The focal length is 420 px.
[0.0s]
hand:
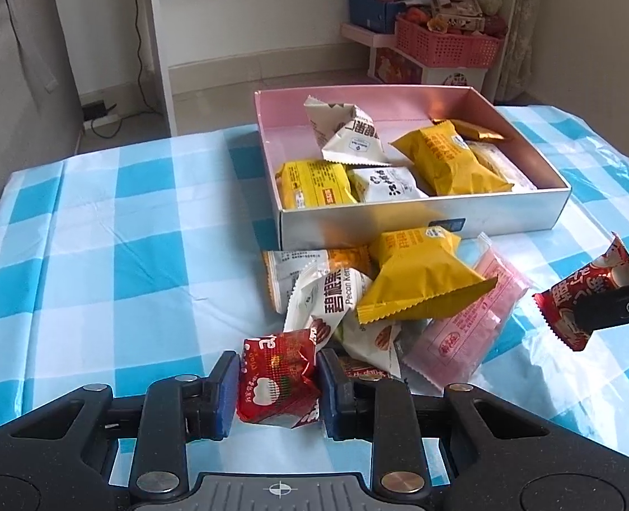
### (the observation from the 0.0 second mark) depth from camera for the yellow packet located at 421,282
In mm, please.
approx. 214 mm

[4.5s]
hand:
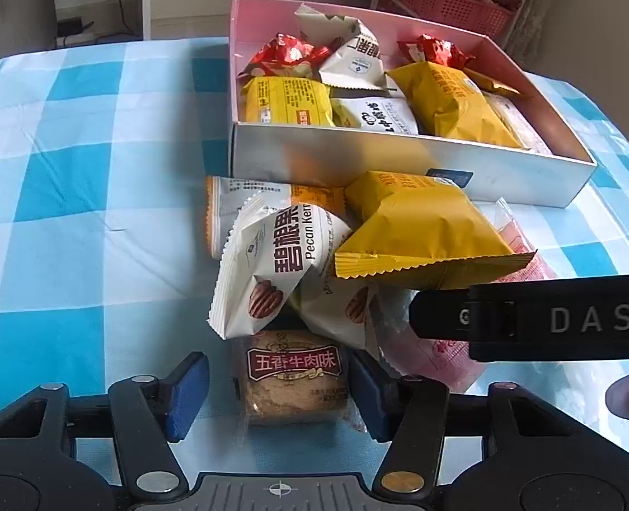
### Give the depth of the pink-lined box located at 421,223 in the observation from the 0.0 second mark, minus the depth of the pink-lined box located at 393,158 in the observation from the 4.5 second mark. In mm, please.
80 mm

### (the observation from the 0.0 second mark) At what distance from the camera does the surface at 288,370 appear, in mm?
approx. 141 mm

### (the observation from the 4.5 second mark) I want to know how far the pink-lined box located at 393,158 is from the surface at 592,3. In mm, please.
approx. 1094 mm

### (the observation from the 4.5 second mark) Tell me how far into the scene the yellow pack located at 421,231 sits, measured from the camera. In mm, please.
approx. 146 mm

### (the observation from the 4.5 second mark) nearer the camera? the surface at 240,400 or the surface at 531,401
the surface at 531,401

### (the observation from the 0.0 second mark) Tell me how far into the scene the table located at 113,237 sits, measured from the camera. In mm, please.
approx. 306 mm

